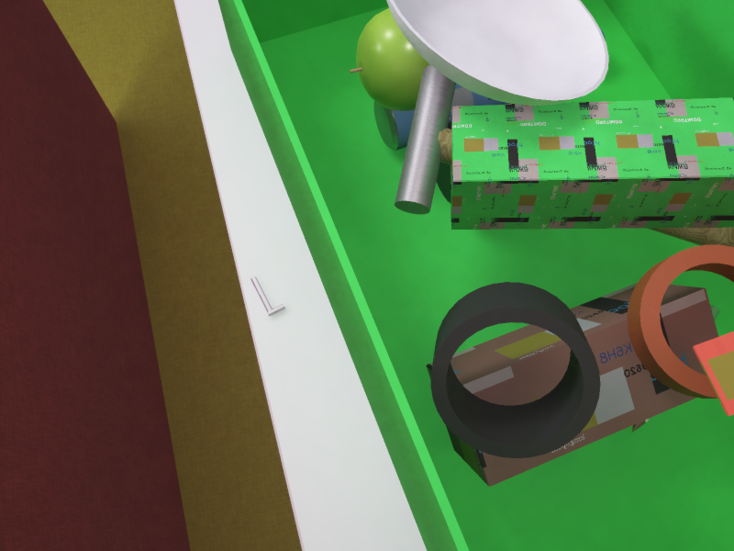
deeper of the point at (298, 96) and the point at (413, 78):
The point at (298, 96).
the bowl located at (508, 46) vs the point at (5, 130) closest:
The bowl located at (508, 46).
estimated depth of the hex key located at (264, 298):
52.6 cm.
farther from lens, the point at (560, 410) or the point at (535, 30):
The point at (535, 30).
